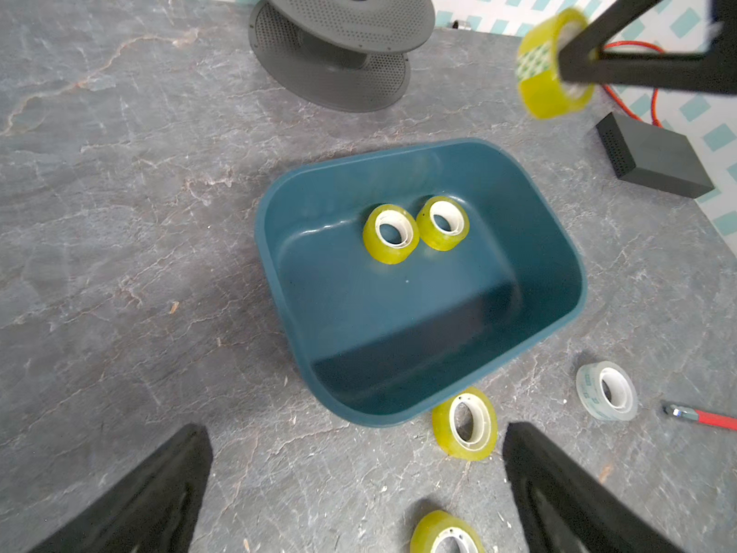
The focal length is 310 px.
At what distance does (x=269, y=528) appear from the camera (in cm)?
18.8

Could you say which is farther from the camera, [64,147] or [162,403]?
[64,147]

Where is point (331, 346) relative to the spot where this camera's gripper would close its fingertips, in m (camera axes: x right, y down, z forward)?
(-0.023, 0.002, 0.139)

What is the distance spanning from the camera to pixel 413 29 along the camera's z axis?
0.315m

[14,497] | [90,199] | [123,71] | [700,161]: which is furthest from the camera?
[700,161]

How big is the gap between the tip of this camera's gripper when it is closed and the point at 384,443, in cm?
14.6

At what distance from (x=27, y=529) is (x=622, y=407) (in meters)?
0.422

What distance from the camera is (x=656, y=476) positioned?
0.291 metres

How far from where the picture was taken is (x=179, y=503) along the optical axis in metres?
0.082

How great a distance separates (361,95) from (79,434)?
36.9cm

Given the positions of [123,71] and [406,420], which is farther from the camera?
[123,71]

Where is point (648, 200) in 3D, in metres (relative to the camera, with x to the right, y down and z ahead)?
(0.398, -0.102, 0.461)

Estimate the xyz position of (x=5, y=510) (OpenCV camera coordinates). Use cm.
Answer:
(-18.9, 11.4, 15.4)

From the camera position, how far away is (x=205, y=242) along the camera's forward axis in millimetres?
236

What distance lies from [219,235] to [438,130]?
0.912 ft

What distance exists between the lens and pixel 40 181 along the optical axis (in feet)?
0.698

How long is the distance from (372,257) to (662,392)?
32.1 cm

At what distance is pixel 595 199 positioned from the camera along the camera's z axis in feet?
1.385

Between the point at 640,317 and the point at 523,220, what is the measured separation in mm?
195

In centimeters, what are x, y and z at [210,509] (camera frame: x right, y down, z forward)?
(-9.4, 12.9, 18.2)

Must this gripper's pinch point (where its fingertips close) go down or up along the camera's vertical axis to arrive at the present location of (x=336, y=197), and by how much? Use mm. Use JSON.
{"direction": "up", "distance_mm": 109}

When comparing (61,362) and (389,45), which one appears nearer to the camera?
(61,362)

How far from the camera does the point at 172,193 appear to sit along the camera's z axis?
0.242 meters

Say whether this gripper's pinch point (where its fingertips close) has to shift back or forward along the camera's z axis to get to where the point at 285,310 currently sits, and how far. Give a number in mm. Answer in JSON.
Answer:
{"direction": "forward", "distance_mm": 76}

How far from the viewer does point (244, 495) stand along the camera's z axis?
0.190 meters

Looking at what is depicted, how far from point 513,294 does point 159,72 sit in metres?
0.394

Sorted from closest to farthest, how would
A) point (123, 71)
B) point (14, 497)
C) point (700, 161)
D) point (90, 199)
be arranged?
point (14, 497) < point (90, 199) < point (123, 71) < point (700, 161)
